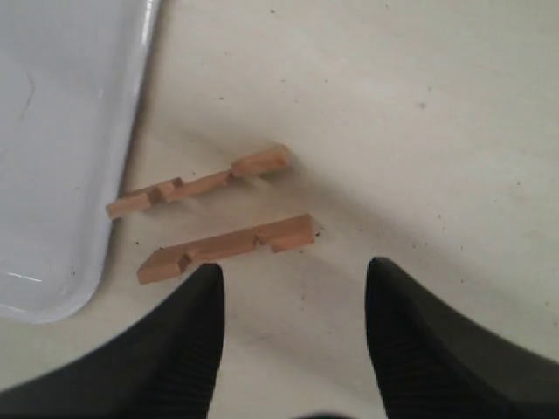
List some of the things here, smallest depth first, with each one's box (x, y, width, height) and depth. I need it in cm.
- orange notched block: [106, 187, 56, 33]; 17.4 cm
- orange notched block: [270, 225, 44, 28]; 18.0 cm
- orange notched block: [137, 245, 53, 39]; 18.4 cm
- orange notched block: [231, 145, 58, 32]; 18.5 cm
- orange notched block: [255, 214, 57, 30]; 18.8 cm
- white plastic tray: [0, 0, 159, 323]; 18.8 cm
- orange notched block: [185, 229, 72, 34]; 19.0 cm
- orange notched block: [166, 170, 66, 32]; 19.0 cm

